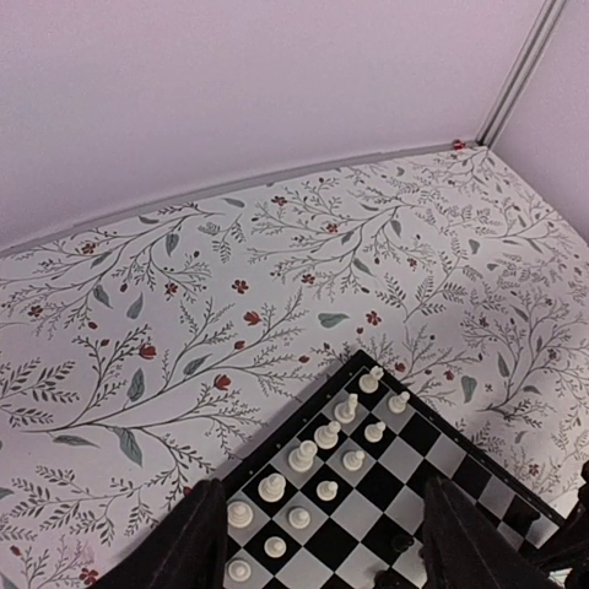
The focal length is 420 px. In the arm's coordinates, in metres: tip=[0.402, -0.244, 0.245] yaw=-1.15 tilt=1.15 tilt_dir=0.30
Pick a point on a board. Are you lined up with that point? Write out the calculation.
Board: at (345, 546)
Spot straight below the gripper: (250, 548)
Error right in the image ~ 0.071 m
Error up in the image ~ 0.005 m
Image right, in the arm's axes = (cos(yaw), sin(yaw)) = (cos(-1.15), sin(-1.15)) = (0.408, -0.913)
Image up, in the arm's axes = (-sin(yaw), cos(yaw)) = (0.913, 0.408)
Move = error right * image right + error up * image up = 0.071 * (0.408, -0.913) + 0.005 * (0.913, 0.408) = (0.034, -0.063) m
Goal = tip + move = (0.402, -0.244) + (0.034, -0.063) = (0.436, -0.307) m
Length of the move = sqrt(0.034**2 + (-0.063)**2) = 0.072 m
Lined up (within 0.02 m)? 0.072 >= 0.02, so no
